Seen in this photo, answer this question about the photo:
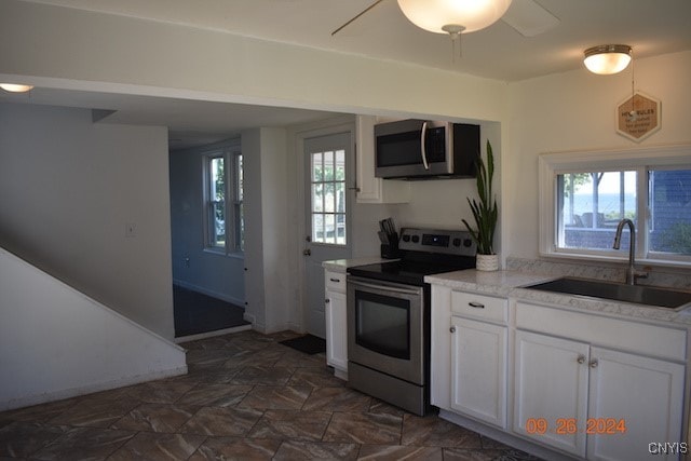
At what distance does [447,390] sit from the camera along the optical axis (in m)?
3.15

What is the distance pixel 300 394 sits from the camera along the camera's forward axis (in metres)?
3.71

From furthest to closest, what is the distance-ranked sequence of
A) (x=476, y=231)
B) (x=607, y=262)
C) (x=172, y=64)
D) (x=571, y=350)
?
1. (x=476, y=231)
2. (x=607, y=262)
3. (x=571, y=350)
4. (x=172, y=64)

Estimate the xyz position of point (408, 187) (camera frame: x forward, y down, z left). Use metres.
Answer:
(4.09, -0.33, -0.49)

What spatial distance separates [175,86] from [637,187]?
2465mm

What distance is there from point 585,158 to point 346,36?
5.41 feet

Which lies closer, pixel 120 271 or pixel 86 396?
pixel 86 396

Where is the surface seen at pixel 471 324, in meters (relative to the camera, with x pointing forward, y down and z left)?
(3.02, 0.54, -0.72)

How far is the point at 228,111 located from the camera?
166 inches

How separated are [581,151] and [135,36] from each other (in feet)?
8.09

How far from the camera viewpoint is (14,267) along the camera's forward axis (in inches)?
139

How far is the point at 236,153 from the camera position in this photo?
21.5 feet

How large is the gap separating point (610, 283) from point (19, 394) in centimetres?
384

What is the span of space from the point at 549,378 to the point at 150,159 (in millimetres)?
3917

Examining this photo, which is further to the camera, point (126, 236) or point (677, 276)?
point (126, 236)

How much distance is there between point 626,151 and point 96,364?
3768 millimetres

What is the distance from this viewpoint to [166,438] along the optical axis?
3.09 metres

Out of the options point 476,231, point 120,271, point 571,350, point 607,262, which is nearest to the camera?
point 571,350

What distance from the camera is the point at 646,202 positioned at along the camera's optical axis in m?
2.90

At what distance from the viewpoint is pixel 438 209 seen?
3.89 meters

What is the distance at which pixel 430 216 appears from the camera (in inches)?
156

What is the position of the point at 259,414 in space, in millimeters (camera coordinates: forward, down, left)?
(3400, 1182, 553)

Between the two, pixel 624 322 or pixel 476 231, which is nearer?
pixel 624 322
